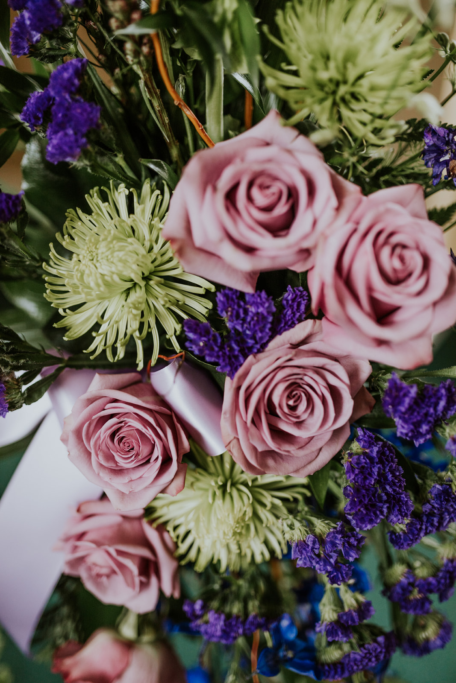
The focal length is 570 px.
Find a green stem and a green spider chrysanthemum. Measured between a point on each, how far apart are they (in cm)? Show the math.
Green stem: at (215, 103), depth: about 24.5 cm
Green spider chrysanthemum: at (122, 275), depth: about 25.9 cm
Offset in the image plane: about 8.4 cm
Depth offset = 25.9 - 24.5 = 1.4 cm
Total distance = sqrt(offset in the image plane^2 + depth offset^2) = sqrt(8.4^2 + 1.4^2) = 8.5 cm
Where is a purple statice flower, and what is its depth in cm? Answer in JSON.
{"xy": [375, 484], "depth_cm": 25.7}
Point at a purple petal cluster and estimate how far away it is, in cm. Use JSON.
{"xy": [244, 326], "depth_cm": 23.4}
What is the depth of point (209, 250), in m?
0.209
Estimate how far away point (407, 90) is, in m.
0.211
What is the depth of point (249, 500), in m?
0.316
